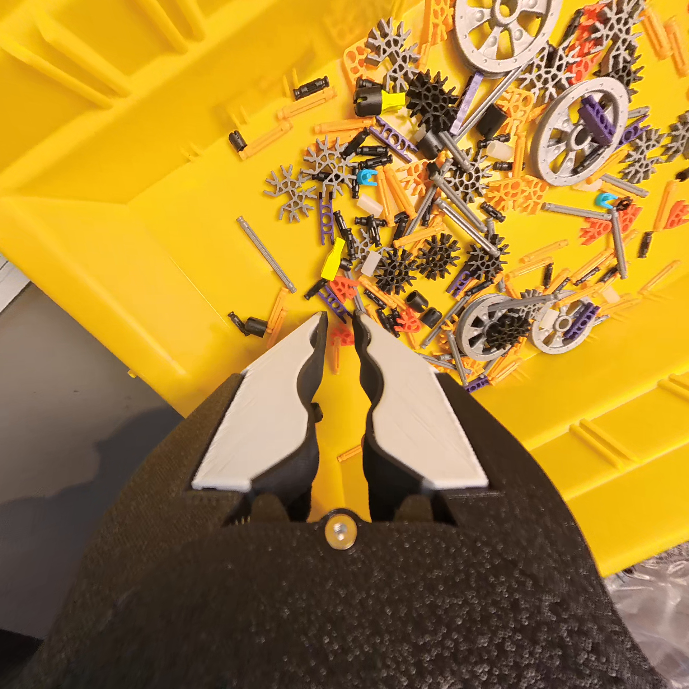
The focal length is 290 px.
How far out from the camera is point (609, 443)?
133mm

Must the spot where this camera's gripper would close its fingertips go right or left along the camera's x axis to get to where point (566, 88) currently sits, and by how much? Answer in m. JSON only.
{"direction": "right", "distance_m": 0.092}

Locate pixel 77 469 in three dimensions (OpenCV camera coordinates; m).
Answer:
(-0.163, 0.076, 0.176)

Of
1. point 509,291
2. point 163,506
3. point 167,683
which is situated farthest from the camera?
point 509,291

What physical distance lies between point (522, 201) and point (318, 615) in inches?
6.88

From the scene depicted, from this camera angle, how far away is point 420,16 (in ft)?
0.36

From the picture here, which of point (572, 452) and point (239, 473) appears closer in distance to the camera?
point (239, 473)

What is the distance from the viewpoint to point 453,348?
0.16 m

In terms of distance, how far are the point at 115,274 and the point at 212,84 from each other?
2.68 inches

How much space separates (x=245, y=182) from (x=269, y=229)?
0.02 m

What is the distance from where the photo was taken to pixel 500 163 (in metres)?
0.13

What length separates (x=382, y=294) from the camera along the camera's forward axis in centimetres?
15.0

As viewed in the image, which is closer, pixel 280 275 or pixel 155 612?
pixel 155 612

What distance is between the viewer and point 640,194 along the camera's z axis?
148 millimetres

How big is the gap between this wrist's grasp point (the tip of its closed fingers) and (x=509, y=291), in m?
0.09

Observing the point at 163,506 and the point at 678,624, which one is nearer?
the point at 163,506

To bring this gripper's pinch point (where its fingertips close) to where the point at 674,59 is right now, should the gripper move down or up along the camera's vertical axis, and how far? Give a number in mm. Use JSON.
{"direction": "up", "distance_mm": 111}

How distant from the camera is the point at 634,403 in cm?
14.2

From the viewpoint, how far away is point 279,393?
8.7 cm

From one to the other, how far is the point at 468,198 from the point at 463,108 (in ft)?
0.11

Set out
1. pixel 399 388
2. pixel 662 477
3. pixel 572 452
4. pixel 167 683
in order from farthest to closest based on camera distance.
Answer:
1. pixel 572 452
2. pixel 662 477
3. pixel 399 388
4. pixel 167 683

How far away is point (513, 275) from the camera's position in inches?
6.13

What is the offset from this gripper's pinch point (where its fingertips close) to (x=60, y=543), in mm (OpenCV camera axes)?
(-196, 152, 47)

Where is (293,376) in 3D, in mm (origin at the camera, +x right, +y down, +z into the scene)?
(-16, 10, 93)

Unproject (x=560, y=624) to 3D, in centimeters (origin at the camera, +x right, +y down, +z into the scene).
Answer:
(3.1, 4.0, 4.1)

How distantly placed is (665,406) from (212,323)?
216mm

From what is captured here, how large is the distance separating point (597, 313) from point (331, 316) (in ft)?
0.53
